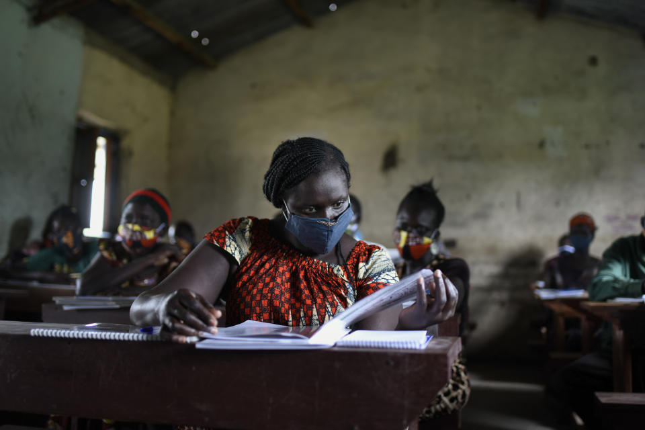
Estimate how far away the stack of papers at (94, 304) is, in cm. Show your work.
Edges: (53, 302), (134, 300)
Physical size ≈ 31.2 cm
Apparent size = √((134 - 53)² + (302 - 300)²) = 81 px
Focal length ≈ 510 px
Depth = focal length × physical size / apparent size = 510 × 31.2 / 81 = 196.4 cm
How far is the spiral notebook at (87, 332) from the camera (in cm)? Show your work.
Edges: (31, 329), (158, 333)
Physical size ≈ 23.9 cm
Apparent size = √((158 - 31)² + (333 - 329)²) = 127 px
Depth = focal length × physical size / apparent size = 510 × 23.9 / 127 = 96.0 cm
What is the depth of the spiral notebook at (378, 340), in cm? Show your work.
Edges: (340, 340), (430, 339)
Physical size ≈ 15.8 cm
Apparent size = √((430 - 340)² + (340 - 339)²) = 90 px
Depth = focal length × physical size / apparent size = 510 × 15.8 / 90 = 89.5 cm
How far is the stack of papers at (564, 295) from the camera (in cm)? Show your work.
Edges: (535, 294), (587, 292)
Physical size ≈ 37.0 cm
Apparent size = √((587 - 535)² + (294 - 292)²) = 52 px
Depth = focal length × physical size / apparent size = 510 × 37.0 / 52 = 362.9 cm
